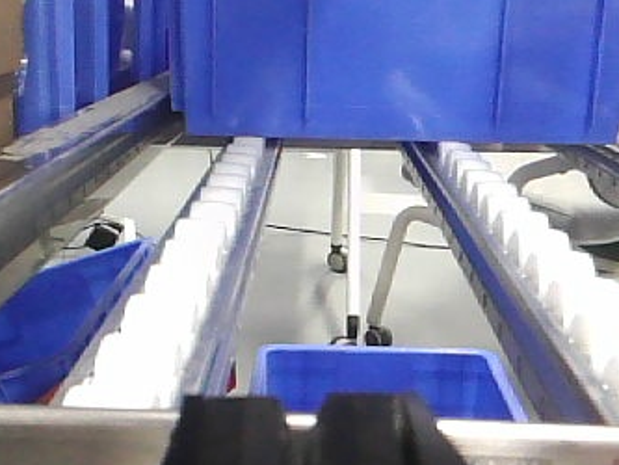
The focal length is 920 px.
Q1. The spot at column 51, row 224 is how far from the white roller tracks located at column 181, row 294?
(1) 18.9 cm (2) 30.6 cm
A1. 1

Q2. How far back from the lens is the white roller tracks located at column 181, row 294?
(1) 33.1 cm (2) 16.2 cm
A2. 1

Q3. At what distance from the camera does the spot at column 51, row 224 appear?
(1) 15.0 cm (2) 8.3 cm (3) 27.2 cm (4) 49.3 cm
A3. 4

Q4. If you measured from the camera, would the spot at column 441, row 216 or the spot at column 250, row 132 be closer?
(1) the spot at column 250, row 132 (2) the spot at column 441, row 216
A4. 2

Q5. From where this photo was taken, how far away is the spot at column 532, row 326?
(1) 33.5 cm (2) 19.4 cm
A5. 1

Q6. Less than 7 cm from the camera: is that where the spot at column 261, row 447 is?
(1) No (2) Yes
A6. 1

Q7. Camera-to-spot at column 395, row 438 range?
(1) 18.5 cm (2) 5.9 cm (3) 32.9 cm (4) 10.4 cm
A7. 4

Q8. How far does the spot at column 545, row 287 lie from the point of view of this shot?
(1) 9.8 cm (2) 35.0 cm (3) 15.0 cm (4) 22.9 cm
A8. 2

